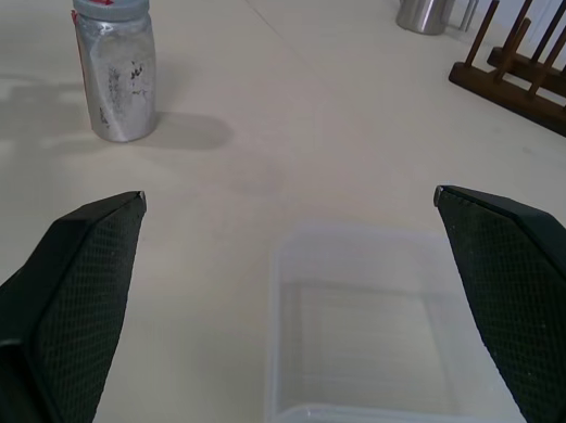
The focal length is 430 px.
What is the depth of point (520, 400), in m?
0.072
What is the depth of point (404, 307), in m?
0.247
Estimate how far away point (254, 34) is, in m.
0.536
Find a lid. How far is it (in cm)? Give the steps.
Pixel: (113, 2)
Endpoints: (73, 2), (149, 2)
Size in the image = 149 − 73 = 76 px
Actual size ≈ 4.9 cm
Distance from the camera = focal length × actual size ÷ size in the image = 430 × 4.9 ÷ 76 = 27.7 cm
